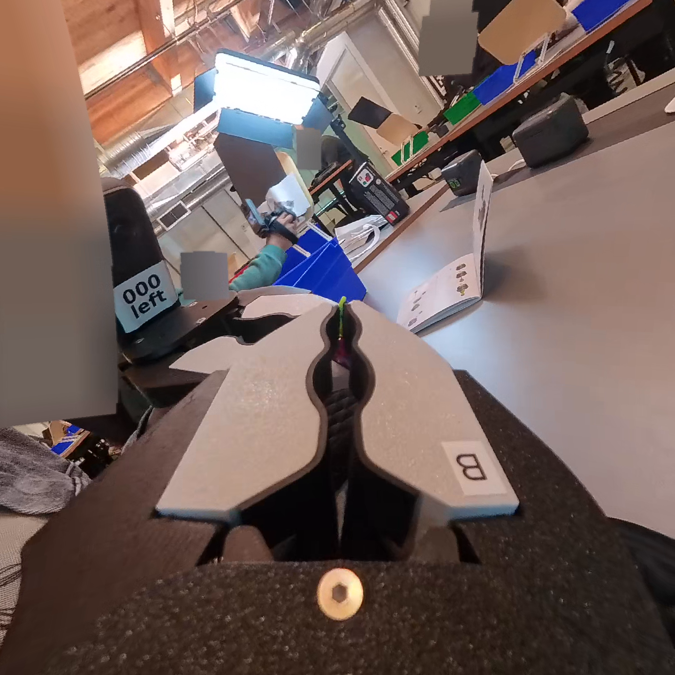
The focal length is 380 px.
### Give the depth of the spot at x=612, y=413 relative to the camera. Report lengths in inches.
6.7 inches

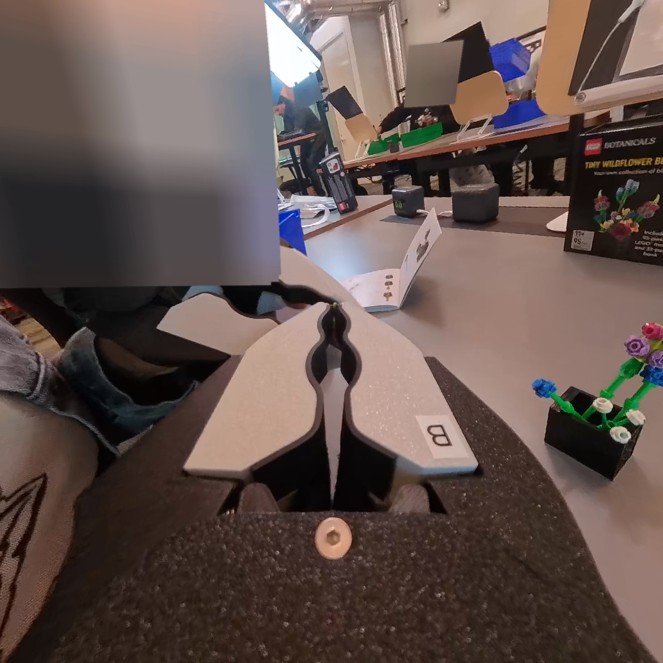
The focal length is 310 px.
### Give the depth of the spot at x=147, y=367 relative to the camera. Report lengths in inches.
8.3 inches

